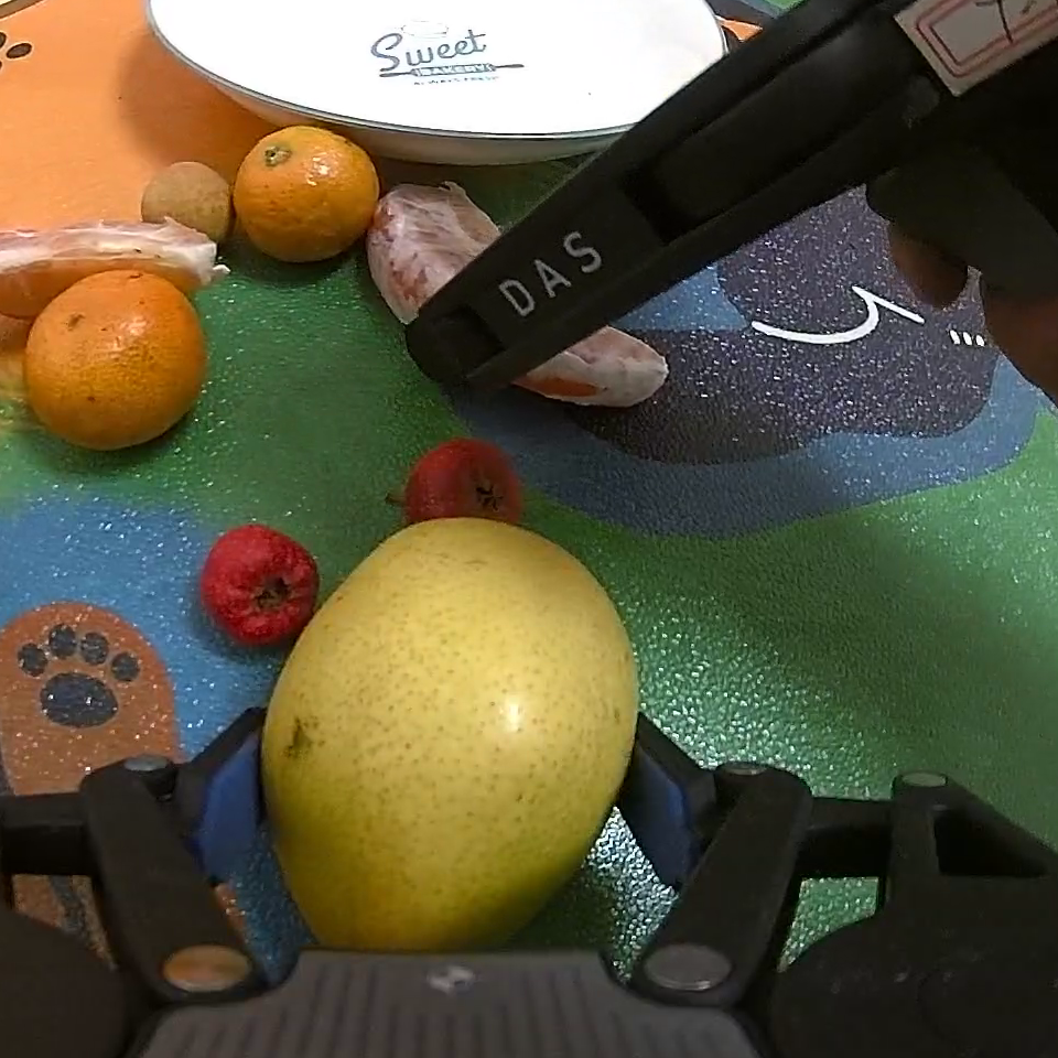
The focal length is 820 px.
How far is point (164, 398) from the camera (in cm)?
17.0
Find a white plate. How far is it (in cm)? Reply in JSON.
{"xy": [434, 24], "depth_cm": 28.0}
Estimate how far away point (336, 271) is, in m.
0.223
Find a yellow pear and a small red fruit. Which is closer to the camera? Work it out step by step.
Yellow pear: pixel (453, 711), depth ≈ 11.0 cm
Small red fruit: pixel (257, 581), depth ≈ 15.7 cm
Compare the depths: 11.0 < 15.7
Answer: yellow pear
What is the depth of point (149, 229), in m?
0.188
